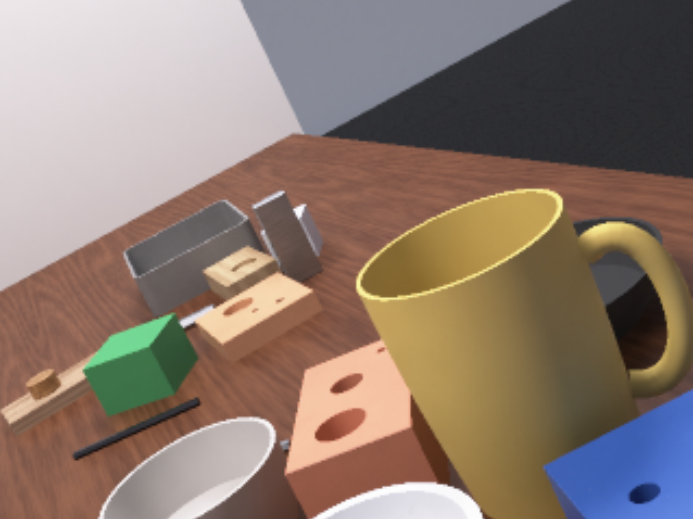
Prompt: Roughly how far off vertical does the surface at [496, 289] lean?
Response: ~0°

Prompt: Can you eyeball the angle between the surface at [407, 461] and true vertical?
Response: ~0°

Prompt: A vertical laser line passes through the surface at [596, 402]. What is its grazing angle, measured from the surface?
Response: ~4°

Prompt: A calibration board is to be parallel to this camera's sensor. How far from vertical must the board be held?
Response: ~17°

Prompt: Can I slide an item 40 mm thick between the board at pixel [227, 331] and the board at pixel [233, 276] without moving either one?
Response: no

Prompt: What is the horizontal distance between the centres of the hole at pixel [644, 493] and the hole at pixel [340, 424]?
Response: ~140 mm

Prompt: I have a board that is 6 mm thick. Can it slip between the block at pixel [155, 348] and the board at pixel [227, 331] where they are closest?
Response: yes

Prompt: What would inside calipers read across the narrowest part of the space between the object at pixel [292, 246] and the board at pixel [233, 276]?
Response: ~15 mm

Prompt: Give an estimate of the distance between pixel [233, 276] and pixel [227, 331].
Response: ~100 mm

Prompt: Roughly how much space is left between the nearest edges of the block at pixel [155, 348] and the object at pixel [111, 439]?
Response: ~31 mm

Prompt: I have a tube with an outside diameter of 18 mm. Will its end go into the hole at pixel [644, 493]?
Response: no

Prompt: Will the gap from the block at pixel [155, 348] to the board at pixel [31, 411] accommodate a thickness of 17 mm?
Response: yes

